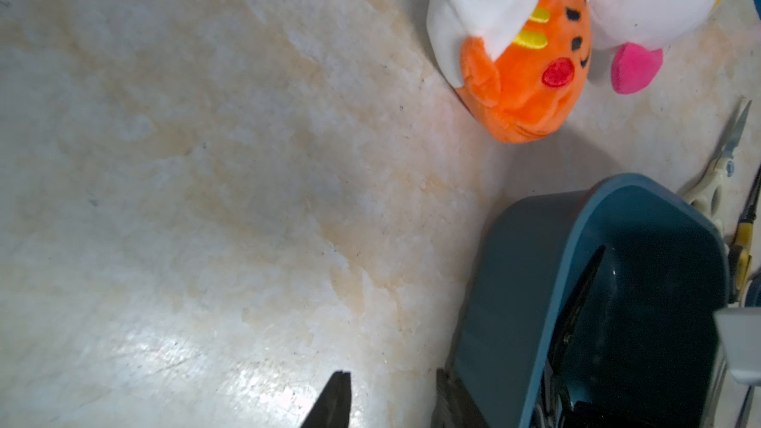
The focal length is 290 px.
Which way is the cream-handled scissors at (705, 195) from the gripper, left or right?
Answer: Looks like right.
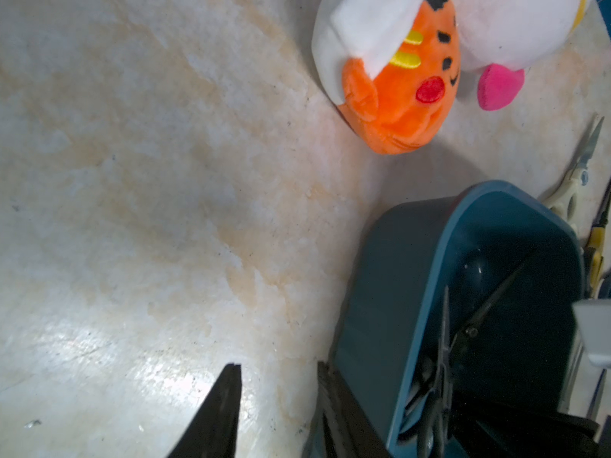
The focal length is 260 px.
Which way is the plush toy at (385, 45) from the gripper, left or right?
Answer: Looks like right.
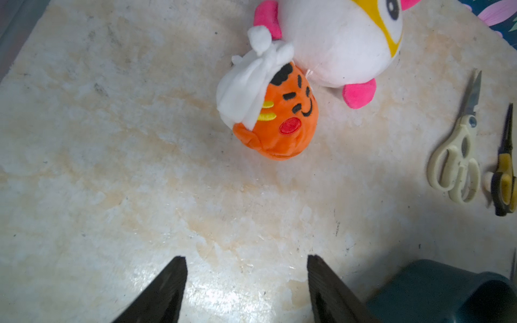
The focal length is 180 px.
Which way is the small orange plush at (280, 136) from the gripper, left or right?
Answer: Looks like right.
